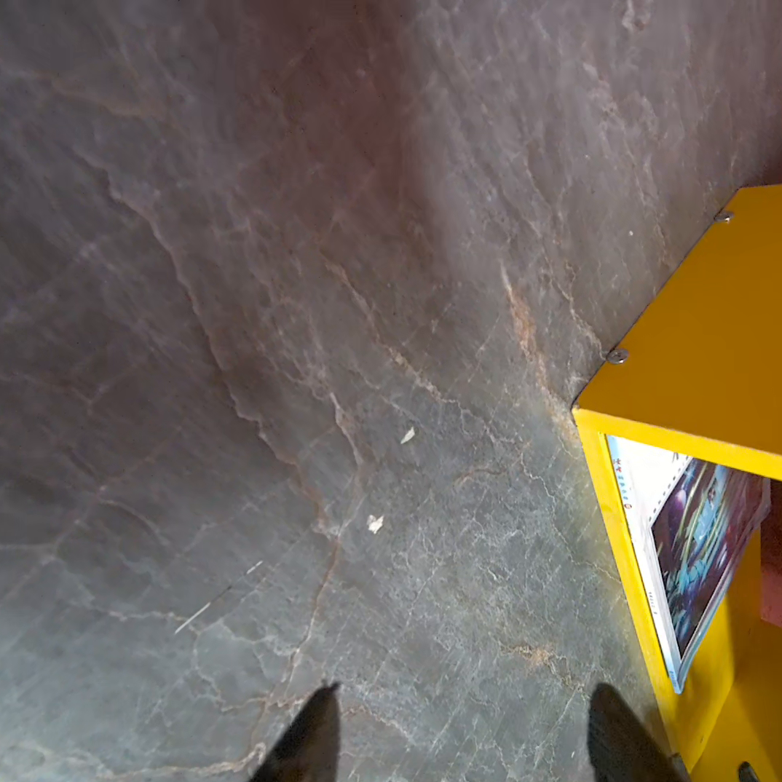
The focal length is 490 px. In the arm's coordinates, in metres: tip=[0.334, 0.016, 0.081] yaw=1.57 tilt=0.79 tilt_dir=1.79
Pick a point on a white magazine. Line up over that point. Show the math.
White magazine: at (697, 552)
Spot straight below the gripper: (285, 567)
Gap right in the image ≈ 0.283 m
Gap up in the image ≈ -0.102 m (measured in the arm's xy plane; from this camera angle, the point appears above the landing spot)
Image right, in the arm's axes = (cos(yaw), sin(yaw)) = (cos(1.57), sin(1.57)) = (0.001, 1.000)
Image up, in the arm's axes = (-sin(yaw), cos(yaw)) = (-1.000, 0.001)
Move = gap right × image right + gap up × image up = 0.283 × (0.001, 1.000) + (-0.102) × (-1.000, 0.001) = (0.102, 0.283) m
Goal = tip + move = (0.334, 0.016) + (0.102, 0.283) = (0.436, 0.299) m
Distance to move = √(0.102² + 0.283²) = 0.301 m
Lined up before moving (within 0.02 m)? 0.301 ≥ 0.02, so no
